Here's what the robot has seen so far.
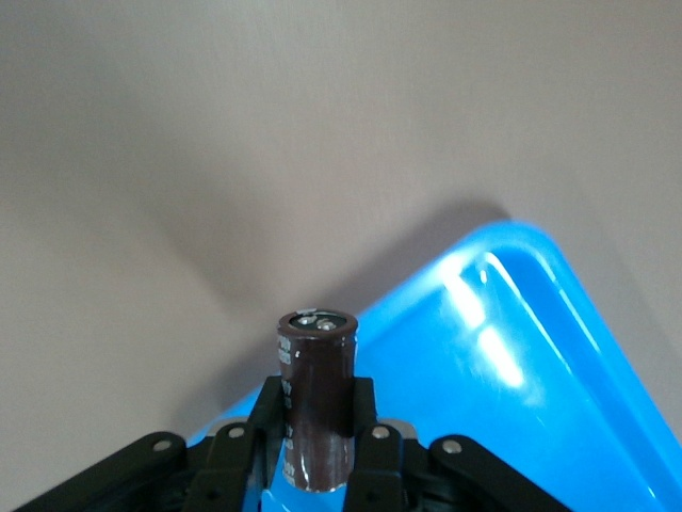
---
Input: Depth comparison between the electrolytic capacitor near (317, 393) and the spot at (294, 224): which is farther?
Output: The spot at (294, 224)
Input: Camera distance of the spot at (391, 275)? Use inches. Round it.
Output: 10 in
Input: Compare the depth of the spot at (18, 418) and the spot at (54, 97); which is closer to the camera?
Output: The spot at (54, 97)
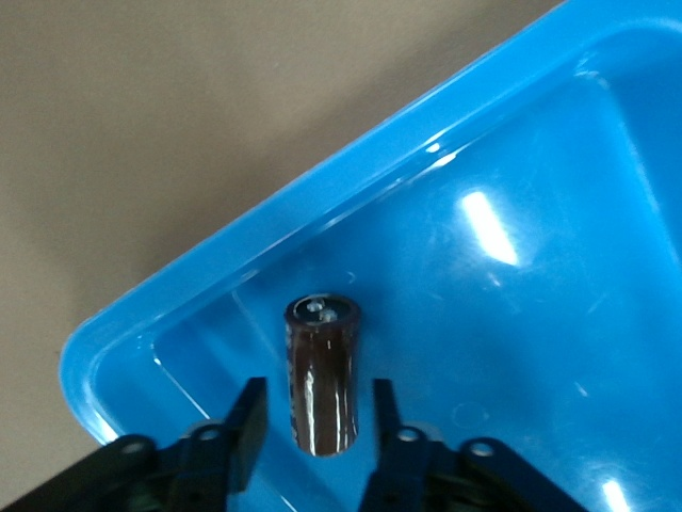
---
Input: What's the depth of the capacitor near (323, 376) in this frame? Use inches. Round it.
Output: 6 in
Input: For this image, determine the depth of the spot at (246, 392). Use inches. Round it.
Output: 6 in
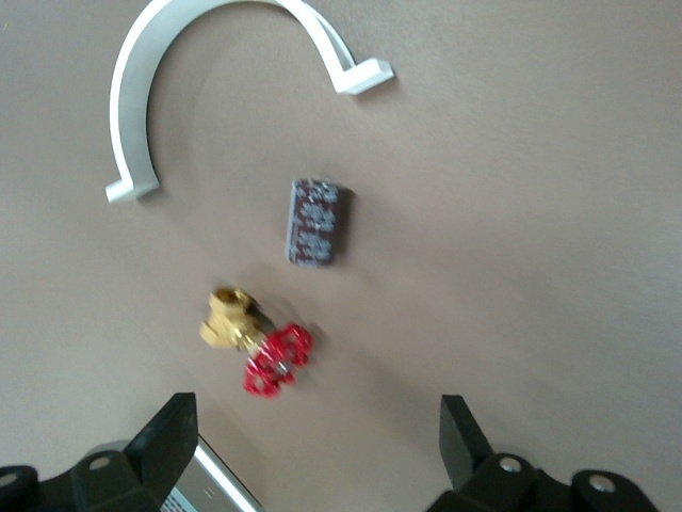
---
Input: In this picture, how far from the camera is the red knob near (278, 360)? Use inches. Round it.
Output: 10 in
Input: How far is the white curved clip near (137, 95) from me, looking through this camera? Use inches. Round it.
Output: 10 in
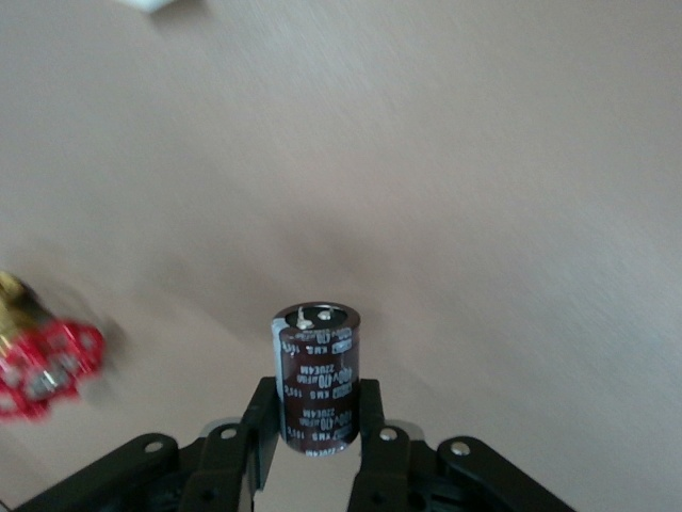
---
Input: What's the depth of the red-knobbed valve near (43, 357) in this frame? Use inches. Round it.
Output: 7 in
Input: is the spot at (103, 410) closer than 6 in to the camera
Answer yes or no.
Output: No
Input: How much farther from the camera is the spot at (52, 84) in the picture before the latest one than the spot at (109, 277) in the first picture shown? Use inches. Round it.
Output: 2 in
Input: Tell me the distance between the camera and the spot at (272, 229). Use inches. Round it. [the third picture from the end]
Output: 5 in
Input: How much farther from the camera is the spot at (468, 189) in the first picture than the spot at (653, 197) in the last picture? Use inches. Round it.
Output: 3 in
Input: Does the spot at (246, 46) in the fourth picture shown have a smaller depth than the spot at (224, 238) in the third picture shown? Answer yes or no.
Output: Yes
